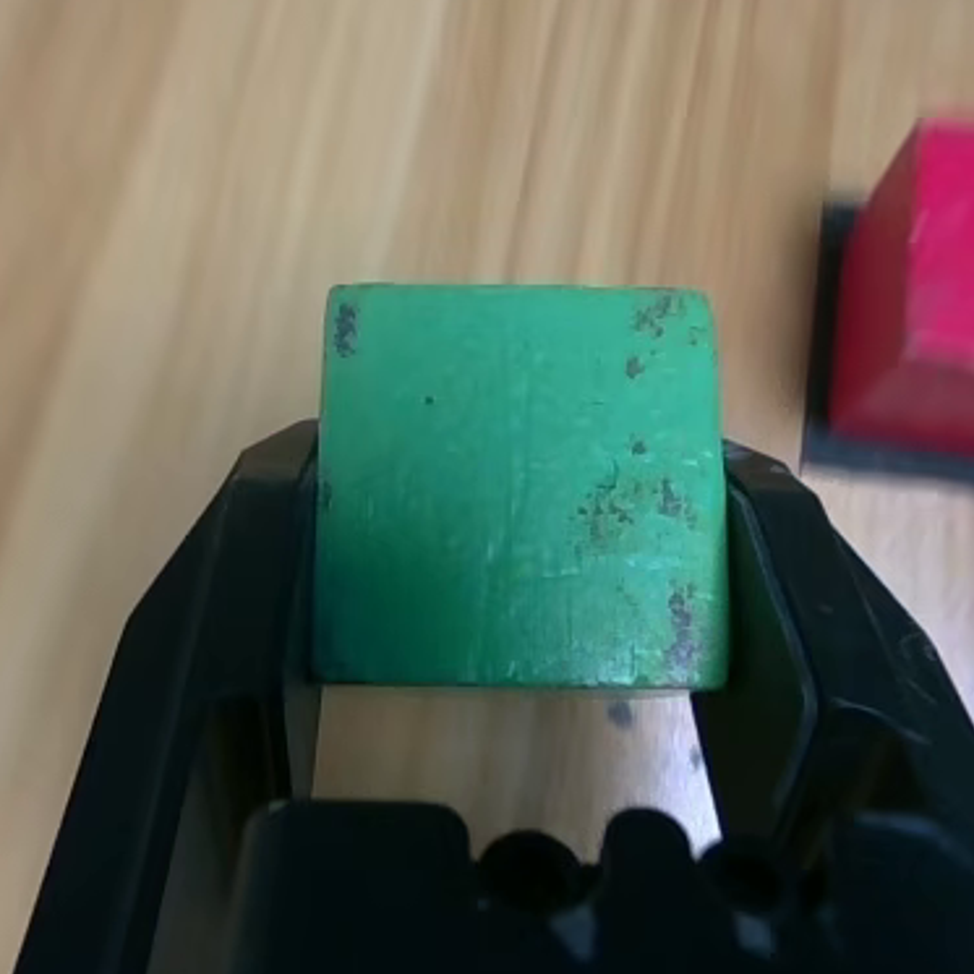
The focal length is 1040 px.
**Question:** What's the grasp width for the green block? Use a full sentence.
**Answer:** Edge to edge, the green block spans 3.9 centimeters.

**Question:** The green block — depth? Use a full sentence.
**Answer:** The estimated depth of the green block from the camera is 10.0 centimeters.

